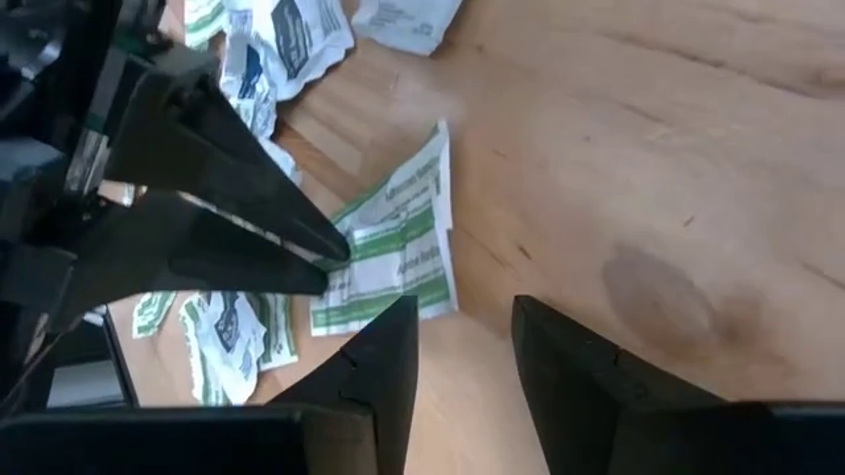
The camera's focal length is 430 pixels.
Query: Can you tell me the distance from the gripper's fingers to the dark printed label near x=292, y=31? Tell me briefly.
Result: It measures 0.150 m.
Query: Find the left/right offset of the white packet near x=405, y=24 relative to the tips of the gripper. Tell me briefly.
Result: Looks like 0.019 m to the left.
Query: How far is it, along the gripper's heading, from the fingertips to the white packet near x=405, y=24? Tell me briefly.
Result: 0.063 m more.
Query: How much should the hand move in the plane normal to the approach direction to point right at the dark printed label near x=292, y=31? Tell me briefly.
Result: Shift 0.071 m to the left and 0.075 m up.
